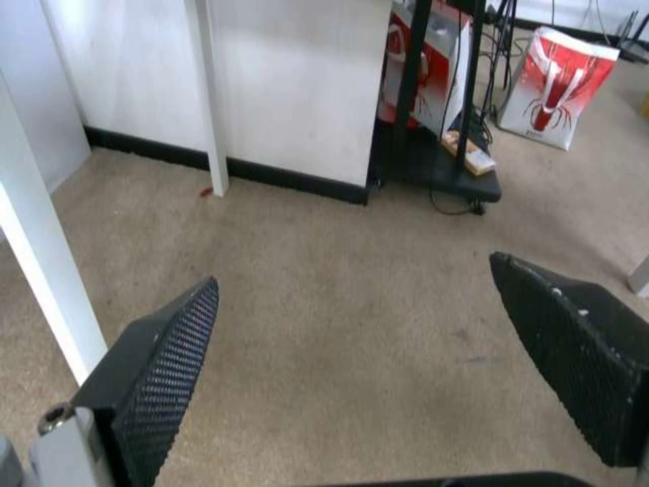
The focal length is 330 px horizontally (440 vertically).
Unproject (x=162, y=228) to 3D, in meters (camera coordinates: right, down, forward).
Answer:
(-0.446, -0.047, 0.883)

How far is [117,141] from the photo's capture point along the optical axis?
104.4cm

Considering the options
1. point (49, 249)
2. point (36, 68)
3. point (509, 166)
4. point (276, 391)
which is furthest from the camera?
point (509, 166)

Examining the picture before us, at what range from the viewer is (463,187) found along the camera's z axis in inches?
40.10

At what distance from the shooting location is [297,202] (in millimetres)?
1006

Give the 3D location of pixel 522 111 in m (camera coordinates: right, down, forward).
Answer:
(0.840, -0.452, 1.394)

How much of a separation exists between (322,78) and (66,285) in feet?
2.129

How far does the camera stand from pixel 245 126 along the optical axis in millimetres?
957

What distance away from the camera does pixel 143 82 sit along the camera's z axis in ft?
3.067

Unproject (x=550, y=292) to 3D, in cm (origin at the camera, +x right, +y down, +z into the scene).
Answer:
(5.9, 0.8, 8.6)

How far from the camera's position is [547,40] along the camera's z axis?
1.272m

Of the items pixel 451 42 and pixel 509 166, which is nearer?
pixel 451 42

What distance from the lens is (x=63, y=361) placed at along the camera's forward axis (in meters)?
0.644

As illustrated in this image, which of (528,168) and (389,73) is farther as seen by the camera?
(528,168)

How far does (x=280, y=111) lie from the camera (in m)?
0.917

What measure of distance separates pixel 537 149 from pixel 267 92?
117.7 centimetres

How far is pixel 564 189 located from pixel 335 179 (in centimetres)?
90.0

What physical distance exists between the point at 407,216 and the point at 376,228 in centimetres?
11.8

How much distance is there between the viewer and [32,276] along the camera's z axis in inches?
17.65

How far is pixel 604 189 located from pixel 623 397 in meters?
1.586

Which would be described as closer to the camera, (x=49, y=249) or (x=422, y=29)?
(x=49, y=249)

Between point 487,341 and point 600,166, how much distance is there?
105.8 centimetres

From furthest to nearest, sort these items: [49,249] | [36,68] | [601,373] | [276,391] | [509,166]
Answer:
[509,166], [36,68], [276,391], [49,249], [601,373]
